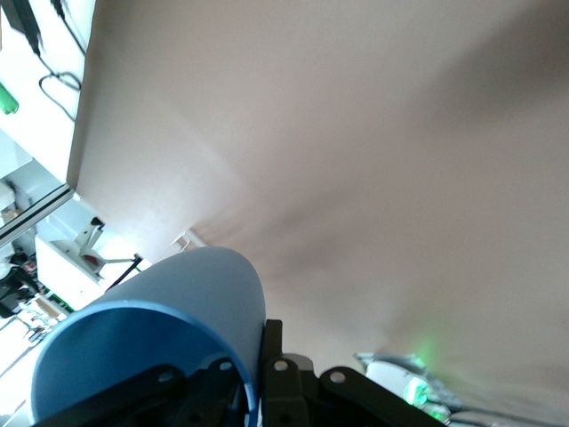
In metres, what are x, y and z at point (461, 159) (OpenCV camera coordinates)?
(0.216, -0.068, 0.422)

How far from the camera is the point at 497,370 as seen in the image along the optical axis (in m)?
0.663

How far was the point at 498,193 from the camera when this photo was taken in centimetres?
42.7

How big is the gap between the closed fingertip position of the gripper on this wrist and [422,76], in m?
0.345

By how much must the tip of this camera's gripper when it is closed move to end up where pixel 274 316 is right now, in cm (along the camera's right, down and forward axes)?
(-2.7, 24.4, 86.6)

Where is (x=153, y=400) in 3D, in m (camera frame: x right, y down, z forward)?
(-0.039, 0.055, 0.101)

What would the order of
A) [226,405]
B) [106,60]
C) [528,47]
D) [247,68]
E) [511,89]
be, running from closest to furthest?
[226,405] < [528,47] < [511,89] < [247,68] < [106,60]

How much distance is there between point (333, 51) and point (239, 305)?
0.370m

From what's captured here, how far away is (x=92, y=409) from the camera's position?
0.095 metres

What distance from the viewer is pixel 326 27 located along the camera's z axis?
0.397 m

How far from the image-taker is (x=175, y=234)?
0.990 m

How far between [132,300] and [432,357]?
78.7 cm

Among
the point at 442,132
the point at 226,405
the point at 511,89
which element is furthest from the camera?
the point at 442,132

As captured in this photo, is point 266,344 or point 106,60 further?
point 106,60

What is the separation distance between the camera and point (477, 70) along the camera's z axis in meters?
0.351

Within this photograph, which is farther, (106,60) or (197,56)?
(106,60)

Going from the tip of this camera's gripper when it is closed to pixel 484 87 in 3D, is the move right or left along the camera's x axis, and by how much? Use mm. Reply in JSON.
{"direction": "right", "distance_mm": 219}

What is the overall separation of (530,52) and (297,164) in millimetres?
331

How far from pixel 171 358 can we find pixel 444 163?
15.46 inches

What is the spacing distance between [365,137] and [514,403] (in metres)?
0.662

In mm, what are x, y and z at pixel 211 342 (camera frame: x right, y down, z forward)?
(-40, 68, 183)

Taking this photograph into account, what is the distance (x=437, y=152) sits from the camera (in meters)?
0.431

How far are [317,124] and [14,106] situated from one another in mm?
938

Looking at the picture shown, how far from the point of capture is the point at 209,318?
11.1 centimetres

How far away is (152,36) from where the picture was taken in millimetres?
539

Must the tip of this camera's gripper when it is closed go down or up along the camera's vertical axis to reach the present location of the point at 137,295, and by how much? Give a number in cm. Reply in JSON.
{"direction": "up", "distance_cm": 3.4}

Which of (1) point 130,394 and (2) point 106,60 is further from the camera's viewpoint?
(2) point 106,60
